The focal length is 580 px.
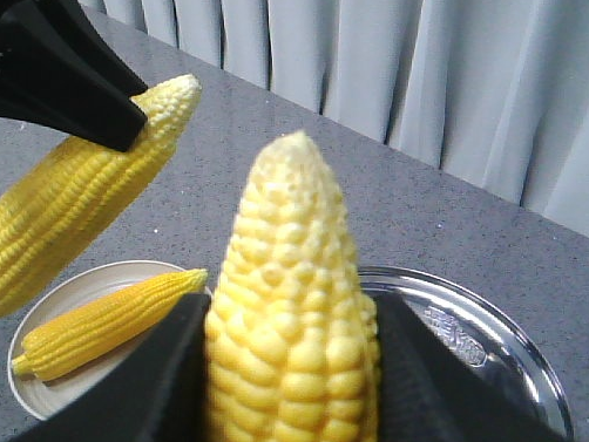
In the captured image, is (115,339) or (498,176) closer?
(115,339)

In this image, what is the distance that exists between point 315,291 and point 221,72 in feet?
3.107

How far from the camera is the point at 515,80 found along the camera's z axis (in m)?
0.696

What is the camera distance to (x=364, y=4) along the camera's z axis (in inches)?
30.83

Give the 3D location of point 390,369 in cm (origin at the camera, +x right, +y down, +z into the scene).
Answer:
(1.7, 2.6, 10.3)

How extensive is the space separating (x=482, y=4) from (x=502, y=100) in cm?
12.1

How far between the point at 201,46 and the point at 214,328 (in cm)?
99.5

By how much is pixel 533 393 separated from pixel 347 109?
0.573 meters

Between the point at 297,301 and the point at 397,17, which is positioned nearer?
the point at 297,301

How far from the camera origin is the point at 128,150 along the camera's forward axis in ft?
0.952

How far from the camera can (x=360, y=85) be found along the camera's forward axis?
853mm

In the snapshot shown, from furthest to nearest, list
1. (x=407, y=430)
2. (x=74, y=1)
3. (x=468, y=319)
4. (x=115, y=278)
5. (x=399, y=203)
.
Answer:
1. (x=399, y=203)
2. (x=115, y=278)
3. (x=468, y=319)
4. (x=74, y=1)
5. (x=407, y=430)

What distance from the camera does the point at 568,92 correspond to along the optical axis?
0.689m

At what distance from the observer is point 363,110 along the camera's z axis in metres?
0.868

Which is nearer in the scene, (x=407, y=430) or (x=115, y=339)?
(x=407, y=430)

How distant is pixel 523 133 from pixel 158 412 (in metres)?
0.737

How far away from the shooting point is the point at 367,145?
83.6 centimetres

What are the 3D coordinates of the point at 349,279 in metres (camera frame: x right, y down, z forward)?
(0.010, 0.011, 0.110)

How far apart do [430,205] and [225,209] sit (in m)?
0.257

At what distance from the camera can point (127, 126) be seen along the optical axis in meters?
0.279

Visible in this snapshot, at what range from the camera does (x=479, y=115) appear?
766 millimetres

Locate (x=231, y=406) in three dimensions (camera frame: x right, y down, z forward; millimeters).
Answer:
(-11, 31, 101)

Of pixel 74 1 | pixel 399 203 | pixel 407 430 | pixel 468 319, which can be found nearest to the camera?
pixel 407 430
